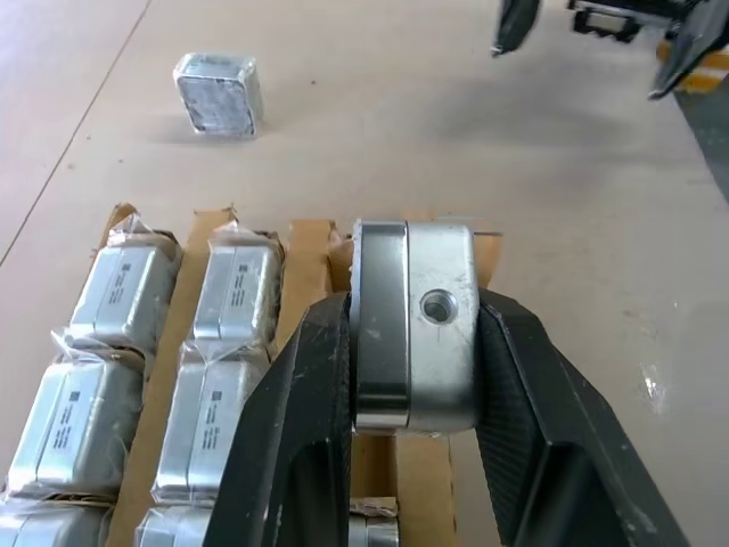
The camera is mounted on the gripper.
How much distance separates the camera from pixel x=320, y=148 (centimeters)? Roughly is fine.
27 centimeters
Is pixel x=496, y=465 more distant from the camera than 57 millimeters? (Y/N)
Y
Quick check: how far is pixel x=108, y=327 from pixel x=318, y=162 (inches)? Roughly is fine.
6 inches
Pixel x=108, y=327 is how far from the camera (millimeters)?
157 millimeters
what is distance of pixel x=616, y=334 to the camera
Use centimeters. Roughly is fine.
20 centimeters
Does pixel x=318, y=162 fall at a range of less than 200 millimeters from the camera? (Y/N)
N
